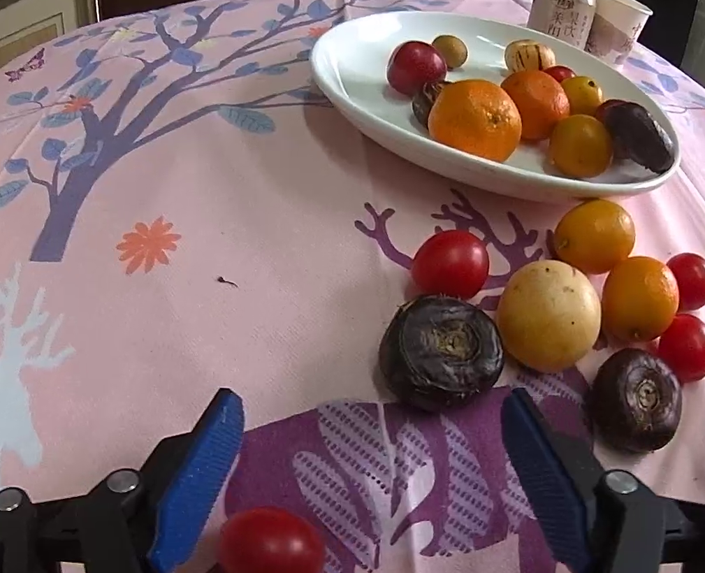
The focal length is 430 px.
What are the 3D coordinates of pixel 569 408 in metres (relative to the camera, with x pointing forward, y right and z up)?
(0.144, 0.082, -0.047)

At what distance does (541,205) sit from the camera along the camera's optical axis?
8.34 inches

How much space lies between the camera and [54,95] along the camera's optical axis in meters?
0.29

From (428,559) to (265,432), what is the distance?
68 millimetres

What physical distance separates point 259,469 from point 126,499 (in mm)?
68

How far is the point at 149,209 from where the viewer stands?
19.7cm

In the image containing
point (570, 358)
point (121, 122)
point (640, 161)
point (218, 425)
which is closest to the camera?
point (218, 425)

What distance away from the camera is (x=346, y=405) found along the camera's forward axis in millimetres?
144

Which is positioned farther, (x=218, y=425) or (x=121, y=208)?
(x=121, y=208)

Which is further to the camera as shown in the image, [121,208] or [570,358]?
[121,208]

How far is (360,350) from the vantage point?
15.7cm

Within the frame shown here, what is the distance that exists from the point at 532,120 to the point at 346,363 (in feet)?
0.57

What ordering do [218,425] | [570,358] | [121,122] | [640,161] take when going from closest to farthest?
[218,425]
[570,358]
[640,161]
[121,122]

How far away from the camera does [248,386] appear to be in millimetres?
147

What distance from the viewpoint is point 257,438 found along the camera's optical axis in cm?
13.6

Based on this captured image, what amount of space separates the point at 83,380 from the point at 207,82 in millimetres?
234

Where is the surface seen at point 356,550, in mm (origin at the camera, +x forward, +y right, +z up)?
(115, 1, -82)

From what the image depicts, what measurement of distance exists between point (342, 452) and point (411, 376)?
0.04m

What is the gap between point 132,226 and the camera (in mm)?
191

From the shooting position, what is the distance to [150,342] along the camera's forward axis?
0.15 meters

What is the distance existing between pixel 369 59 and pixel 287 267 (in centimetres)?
19.6

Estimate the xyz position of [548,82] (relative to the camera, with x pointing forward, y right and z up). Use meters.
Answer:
(0.213, 0.113, 0.120)

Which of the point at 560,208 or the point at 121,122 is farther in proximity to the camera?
the point at 121,122
